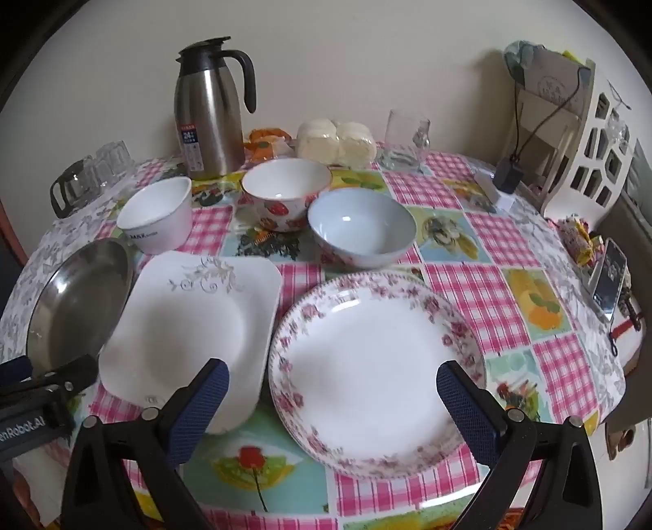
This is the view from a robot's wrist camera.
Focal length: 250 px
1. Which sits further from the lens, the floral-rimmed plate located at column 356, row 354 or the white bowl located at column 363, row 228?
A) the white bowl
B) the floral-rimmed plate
A)
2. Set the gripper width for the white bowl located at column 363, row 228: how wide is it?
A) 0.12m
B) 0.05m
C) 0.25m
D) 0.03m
A)
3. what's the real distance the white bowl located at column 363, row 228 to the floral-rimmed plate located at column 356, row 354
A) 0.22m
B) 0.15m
B)
